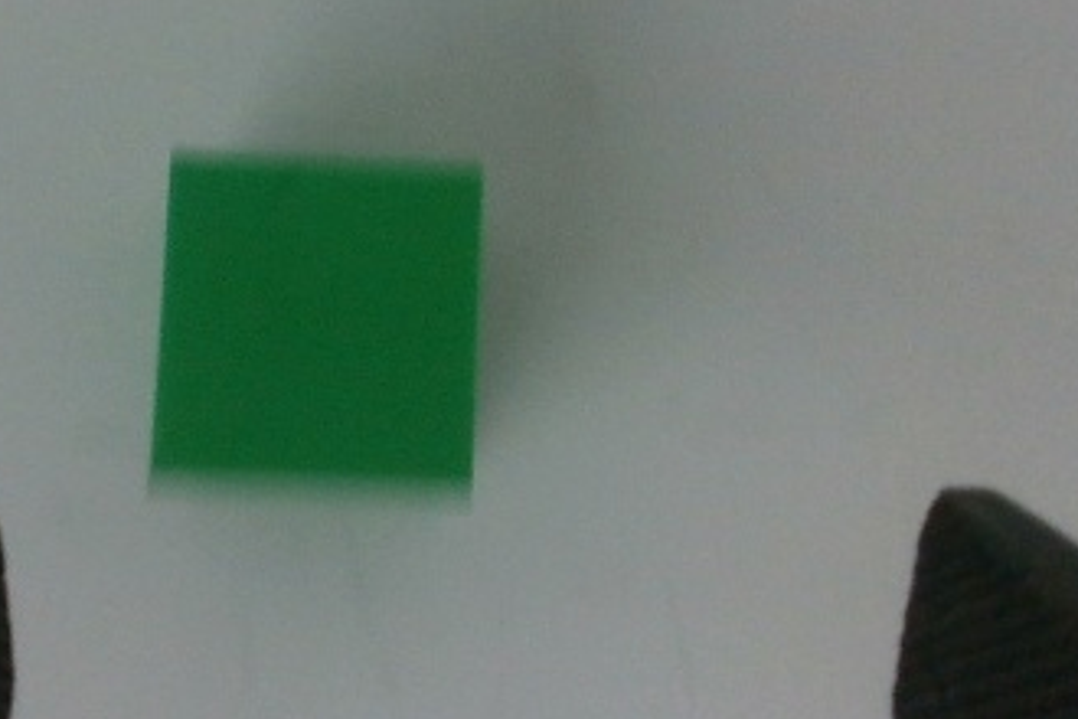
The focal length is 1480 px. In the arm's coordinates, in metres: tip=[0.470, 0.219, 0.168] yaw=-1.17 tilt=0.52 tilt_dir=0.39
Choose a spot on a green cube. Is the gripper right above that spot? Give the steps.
Green cube: pixel (321, 246)
Where the gripper would land: (397, 524)
Error right in the picture ≈ -0.014 m
Error up in the picture ≈ 0.045 m
Picture right, in the arm's axes = (cos(yaw), sin(yaw)) = (cos(-1.17), sin(-1.17)) = (0.390, -0.921)
Picture up, in the arm's axes = (-sin(yaw), cos(yaw)) = (0.921, 0.390)
Move = error right × picture right + error up × picture up = -0.014 × (0.390, -0.921) + 0.045 × (0.921, 0.390) = (0.036, 0.030) m
New position = tip + move = (0.470, 0.219) + (0.036, 0.030) = (0.506, 0.249) m
Distance to move = √(0.036² + 0.030²) = 0.047 m
Lined up (within 0.02 m)? 0.047 ≥ 0.02, so no
